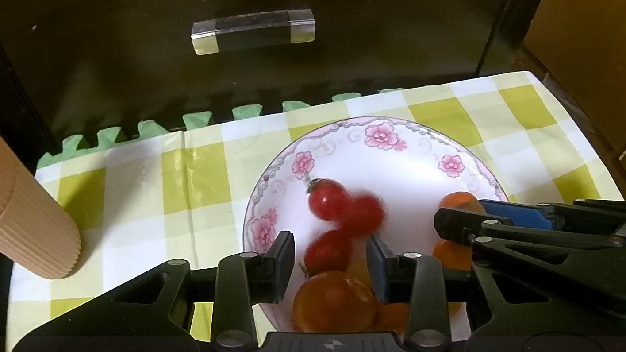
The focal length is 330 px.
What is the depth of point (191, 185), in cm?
24.1
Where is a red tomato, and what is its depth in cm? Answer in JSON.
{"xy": [329, 253], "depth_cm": 19.3}
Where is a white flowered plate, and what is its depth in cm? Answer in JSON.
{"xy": [408, 163], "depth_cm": 25.1}
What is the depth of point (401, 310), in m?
0.17
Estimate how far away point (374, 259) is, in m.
0.13
